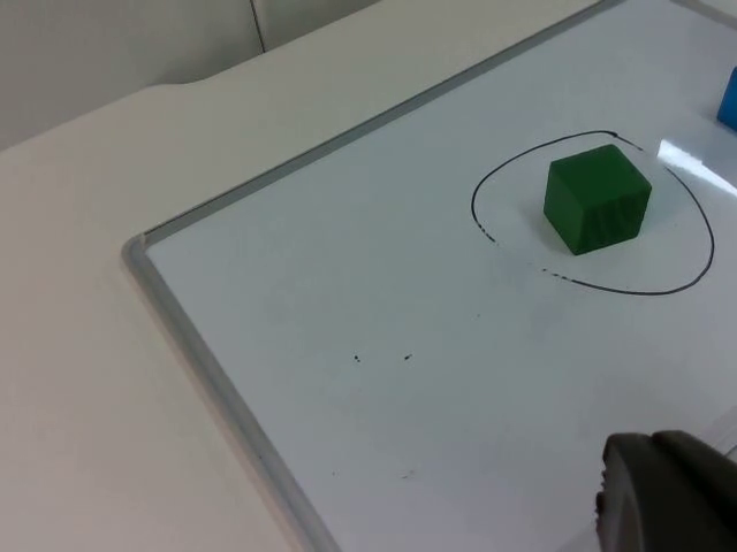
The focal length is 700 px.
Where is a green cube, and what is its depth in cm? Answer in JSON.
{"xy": [598, 201], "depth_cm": 46.3}
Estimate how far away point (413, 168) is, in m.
0.58
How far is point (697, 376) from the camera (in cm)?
42.7
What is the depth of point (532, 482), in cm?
39.5
